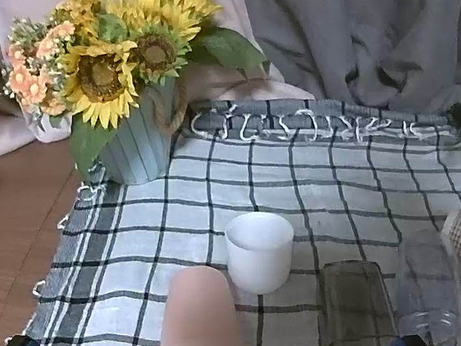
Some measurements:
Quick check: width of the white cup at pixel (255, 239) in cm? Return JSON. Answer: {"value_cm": 6.2}
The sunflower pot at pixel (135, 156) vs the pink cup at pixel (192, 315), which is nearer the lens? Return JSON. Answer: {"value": "pink cup"}
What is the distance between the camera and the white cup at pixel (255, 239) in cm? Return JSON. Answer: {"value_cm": 42.5}
